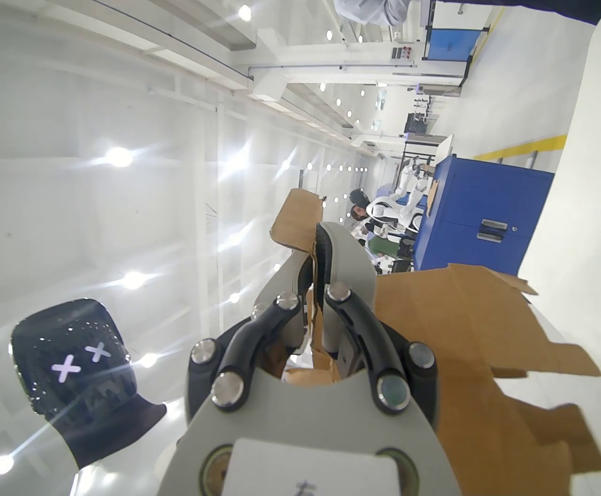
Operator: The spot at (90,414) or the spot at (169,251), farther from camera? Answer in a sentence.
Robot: When the spot at (90,414) and the spot at (169,251) are compared by camera distance, the farther is the spot at (169,251).
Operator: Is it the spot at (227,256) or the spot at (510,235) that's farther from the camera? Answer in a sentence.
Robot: Of the spot at (227,256) and the spot at (510,235), the more remote from the camera is the spot at (227,256).
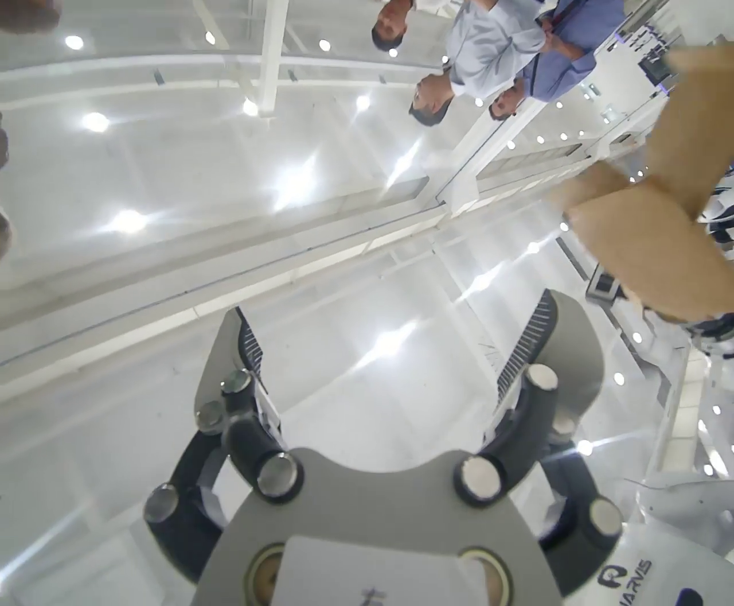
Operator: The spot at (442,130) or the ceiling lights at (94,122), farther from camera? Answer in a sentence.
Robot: When the spot at (442,130) and the ceiling lights at (94,122) are compared by camera distance, the farther is the spot at (442,130).
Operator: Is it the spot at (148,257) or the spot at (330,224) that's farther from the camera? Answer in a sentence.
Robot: Of the spot at (148,257) and the spot at (330,224), the more remote from the camera is the spot at (330,224).
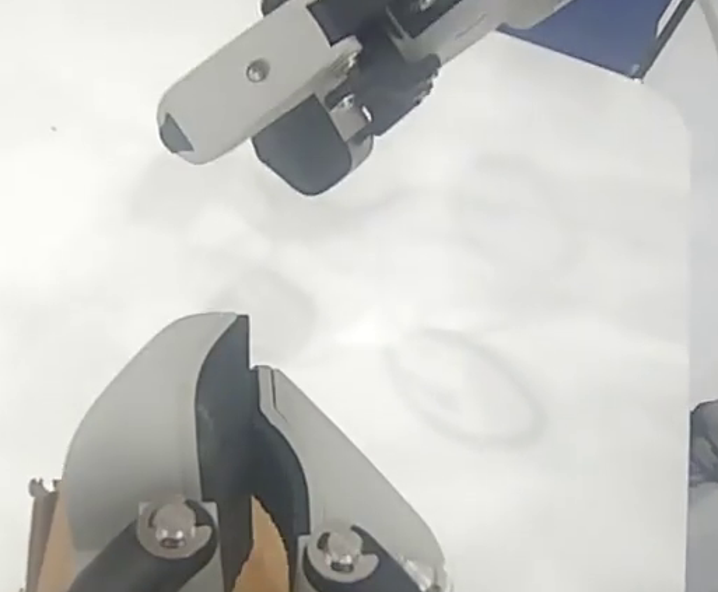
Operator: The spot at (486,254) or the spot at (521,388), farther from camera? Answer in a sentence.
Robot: When the spot at (486,254) and the spot at (521,388) are compared by camera distance, the farther is the spot at (486,254).
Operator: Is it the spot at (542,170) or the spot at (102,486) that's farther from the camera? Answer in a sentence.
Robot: Of the spot at (542,170) and the spot at (102,486), the more remote from the camera is the spot at (542,170).
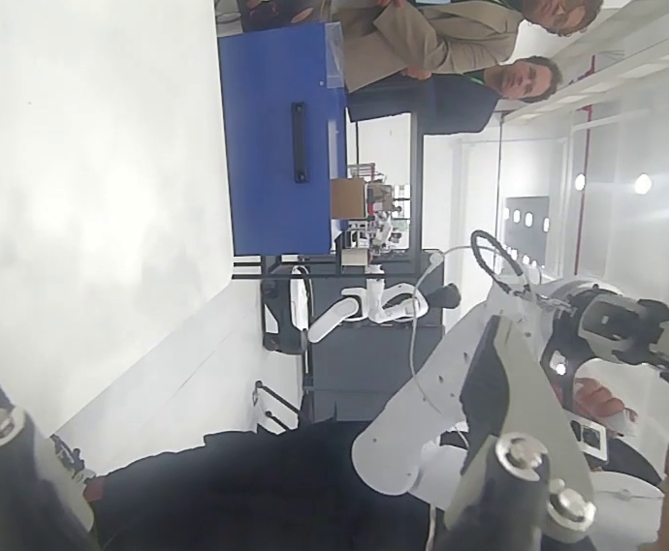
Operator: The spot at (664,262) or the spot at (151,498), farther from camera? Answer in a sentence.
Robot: When the spot at (664,262) and the spot at (151,498) are compared by camera distance, the farther is the spot at (664,262).
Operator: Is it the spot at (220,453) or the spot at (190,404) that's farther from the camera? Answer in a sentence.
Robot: Of the spot at (220,453) and the spot at (190,404), the more remote from the camera is the spot at (190,404).
